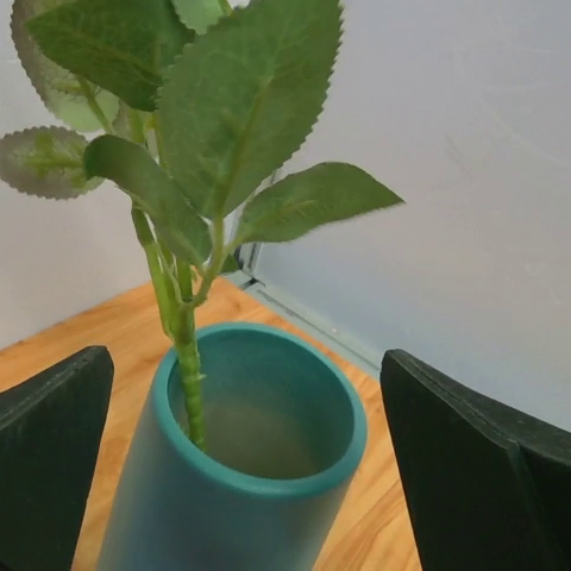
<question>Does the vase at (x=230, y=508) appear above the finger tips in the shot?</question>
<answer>No.</answer>
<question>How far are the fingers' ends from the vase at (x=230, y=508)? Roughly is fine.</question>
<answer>The separation between the fingertips and the vase at (x=230, y=508) measures 4 cm.</answer>
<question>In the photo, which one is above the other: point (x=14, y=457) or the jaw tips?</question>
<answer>The jaw tips appear above point (x=14, y=457) in the photo.</answer>
